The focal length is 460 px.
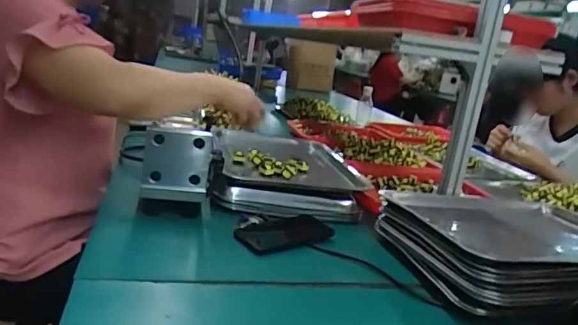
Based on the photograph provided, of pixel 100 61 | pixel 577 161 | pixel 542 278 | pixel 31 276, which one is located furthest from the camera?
pixel 577 161

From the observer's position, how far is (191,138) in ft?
2.368

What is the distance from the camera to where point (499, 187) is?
127.4cm

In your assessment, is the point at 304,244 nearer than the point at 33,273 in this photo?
Yes

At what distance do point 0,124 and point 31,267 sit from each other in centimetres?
25.9

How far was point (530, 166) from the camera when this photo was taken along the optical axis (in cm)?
146.7

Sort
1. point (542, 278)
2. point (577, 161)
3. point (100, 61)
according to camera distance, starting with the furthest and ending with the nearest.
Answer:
1. point (577, 161)
2. point (100, 61)
3. point (542, 278)

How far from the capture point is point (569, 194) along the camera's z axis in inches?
46.22

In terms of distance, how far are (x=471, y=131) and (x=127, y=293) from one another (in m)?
0.636

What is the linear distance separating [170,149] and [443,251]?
449mm

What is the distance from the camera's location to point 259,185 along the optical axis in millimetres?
853

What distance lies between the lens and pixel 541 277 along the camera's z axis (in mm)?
557

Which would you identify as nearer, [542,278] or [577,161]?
[542,278]

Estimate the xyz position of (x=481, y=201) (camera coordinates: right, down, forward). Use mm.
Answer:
(366, 75, 874)

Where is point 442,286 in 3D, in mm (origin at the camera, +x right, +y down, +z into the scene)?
(207, 168, 618)

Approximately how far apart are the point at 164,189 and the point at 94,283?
0.243 metres

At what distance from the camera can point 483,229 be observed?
0.909 m

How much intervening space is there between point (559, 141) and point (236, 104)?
1.200m

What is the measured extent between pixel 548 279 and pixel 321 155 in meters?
0.732

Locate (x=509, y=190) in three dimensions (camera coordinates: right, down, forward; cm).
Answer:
(60.1, 7.8, 125.0)

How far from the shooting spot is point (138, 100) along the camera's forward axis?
2.553 feet

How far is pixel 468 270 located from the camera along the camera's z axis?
0.557 meters
